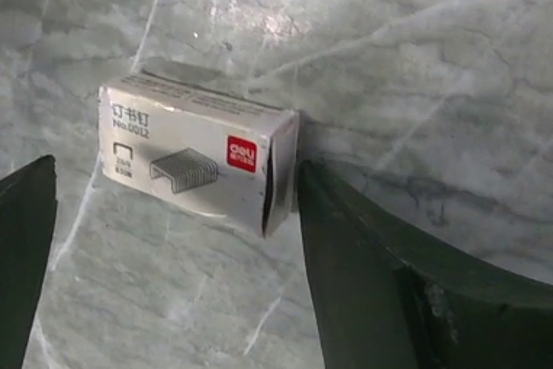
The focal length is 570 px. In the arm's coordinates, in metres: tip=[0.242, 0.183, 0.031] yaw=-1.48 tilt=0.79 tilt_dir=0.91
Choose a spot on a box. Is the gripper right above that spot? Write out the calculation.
Box: at (209, 151)
Spot straight below the gripper: (185, 169)
Error right in the picture ≈ 0.008 m
Error up in the picture ≈ 0.007 m
Picture right, in the arm's axes = (cos(yaw), sin(yaw)) = (cos(-1.48), sin(-1.48)) = (0.091, -0.996)
Picture up, in the arm's axes = (-sin(yaw), cos(yaw)) = (0.996, 0.091)
Move = error right × picture right + error up × picture up = 0.008 × (0.091, -0.996) + 0.007 × (0.996, 0.091) = (0.008, -0.007) m
Target = tip + move = (0.242, 0.183) + (0.008, -0.007) = (0.250, 0.176) m
Length of the move = √(0.008² + (-0.007)²) = 0.011 m
Lined up (within 0.02 m)? 0.011 < 0.02, so yes
